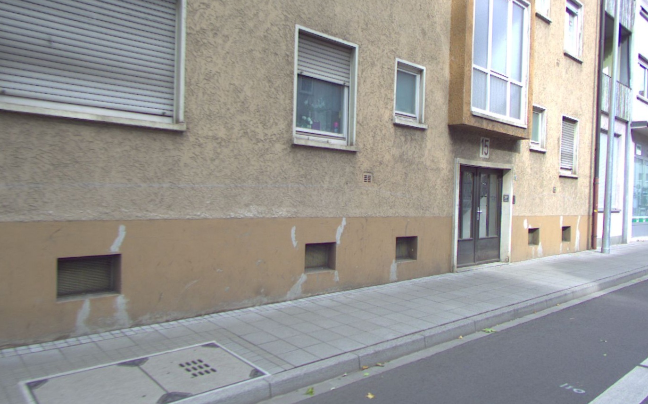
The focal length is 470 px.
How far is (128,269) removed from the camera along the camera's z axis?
4.59 metres

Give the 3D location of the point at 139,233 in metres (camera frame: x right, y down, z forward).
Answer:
(-1.87, 0.31, 4.67)

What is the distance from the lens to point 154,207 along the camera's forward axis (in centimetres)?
477

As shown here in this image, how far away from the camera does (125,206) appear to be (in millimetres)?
4569

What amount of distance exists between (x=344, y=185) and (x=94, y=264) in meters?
3.46

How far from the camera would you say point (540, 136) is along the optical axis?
37.2 feet

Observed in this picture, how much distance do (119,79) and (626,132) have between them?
52.8ft

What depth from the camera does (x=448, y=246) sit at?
28.0 feet

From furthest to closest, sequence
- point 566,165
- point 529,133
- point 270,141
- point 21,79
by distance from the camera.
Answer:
point 566,165
point 529,133
point 270,141
point 21,79

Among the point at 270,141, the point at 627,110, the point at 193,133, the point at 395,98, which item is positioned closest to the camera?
the point at 193,133

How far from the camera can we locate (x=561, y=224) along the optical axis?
1195 centimetres

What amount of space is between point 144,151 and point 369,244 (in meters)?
3.66

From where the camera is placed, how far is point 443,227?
330 inches

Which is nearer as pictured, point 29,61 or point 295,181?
point 29,61

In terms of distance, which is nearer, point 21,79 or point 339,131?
point 21,79

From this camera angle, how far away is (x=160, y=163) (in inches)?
189

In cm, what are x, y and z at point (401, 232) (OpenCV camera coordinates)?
(123, 47, 760)

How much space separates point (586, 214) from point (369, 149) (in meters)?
8.94

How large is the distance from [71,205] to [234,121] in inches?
77.9

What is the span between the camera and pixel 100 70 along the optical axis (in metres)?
4.46

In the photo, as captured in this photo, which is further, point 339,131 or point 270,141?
point 339,131

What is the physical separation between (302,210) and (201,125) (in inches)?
69.0

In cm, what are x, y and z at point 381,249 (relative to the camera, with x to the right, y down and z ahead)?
(88, 70, 728)
